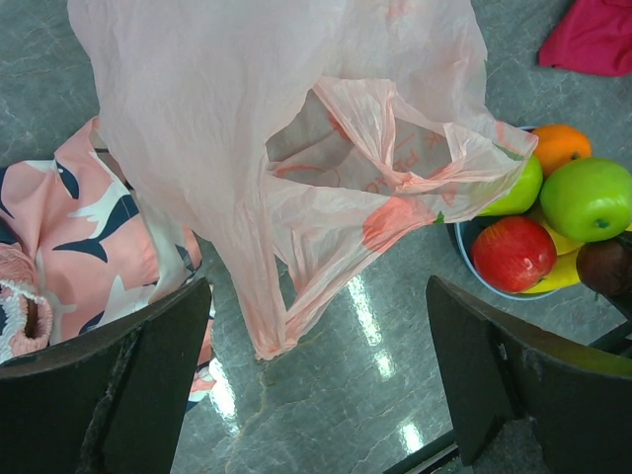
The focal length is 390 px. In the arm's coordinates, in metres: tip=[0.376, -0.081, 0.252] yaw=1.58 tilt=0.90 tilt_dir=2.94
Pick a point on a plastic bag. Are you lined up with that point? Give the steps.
Plastic bag: pixel (202, 81)
Spot straight below the gripper: (258, 256)
Error right in the image ≈ -0.044 m
Error up in the image ≈ 0.097 m
Image right, in the arm's axes = (cos(yaw), sin(yaw)) = (cos(1.58), sin(1.58)) = (-0.009, 1.000)
Image up, in the arm's axes = (-sin(yaw), cos(yaw)) = (-1.000, -0.009)
Move = error right × image right + error up × image up = -0.044 × (-0.009, 1.000) + 0.097 × (-1.000, -0.009) = (-0.097, -0.045) m
Goal = tip + move = (0.376, -0.081) + (-0.097, -0.045) = (0.279, -0.126) m
Length of the move = √((-0.097)² + (-0.045)²) = 0.107 m
Lined up (within 0.02 m)? 0.107 ≥ 0.02, so no
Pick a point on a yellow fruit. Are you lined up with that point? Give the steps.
Yellow fruit: pixel (563, 276)
Spot straight below the gripper: (258, 256)
Error right in the image ≈ 0.337 m
Error up in the image ≈ -0.028 m
Image right, in the arm's axes = (cos(yaw), sin(yaw)) = (cos(1.58), sin(1.58)) = (-0.009, 1.000)
Image up, in the arm's axes = (-sin(yaw), cos(yaw)) = (-1.000, -0.009)
Move = error right × image right + error up × image up = 0.337 × (-0.009, 1.000) + (-0.028) × (-1.000, -0.009) = (0.025, 0.337) m
Goal = tip + move = (0.376, -0.081) + (0.025, 0.337) = (0.401, 0.256) m
Length of the move = √(0.025² + 0.337²) = 0.338 m
Lined up (within 0.02 m)? 0.338 ≥ 0.02, so no
